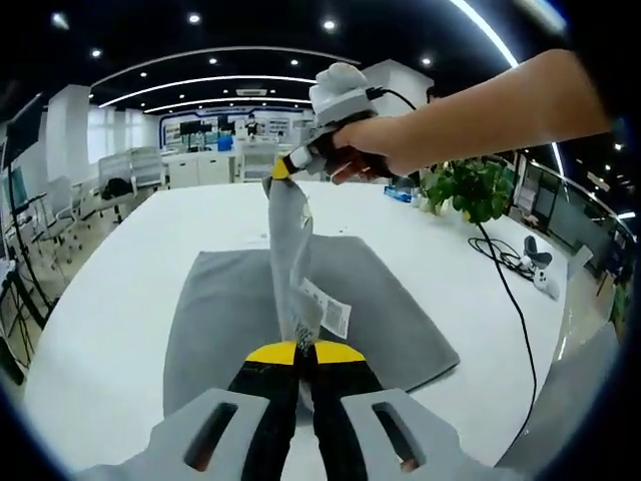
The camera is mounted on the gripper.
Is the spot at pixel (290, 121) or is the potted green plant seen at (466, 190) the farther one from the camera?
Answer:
The spot at pixel (290, 121)
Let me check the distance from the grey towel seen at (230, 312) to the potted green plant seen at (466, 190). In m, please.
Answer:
0.792 m
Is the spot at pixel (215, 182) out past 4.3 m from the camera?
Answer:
No
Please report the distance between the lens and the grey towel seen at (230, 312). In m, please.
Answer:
0.278 m
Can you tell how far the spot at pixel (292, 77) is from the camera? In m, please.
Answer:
3.962 m
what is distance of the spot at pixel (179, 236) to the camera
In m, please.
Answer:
0.447 m
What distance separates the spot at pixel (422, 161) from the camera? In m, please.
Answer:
0.180 m
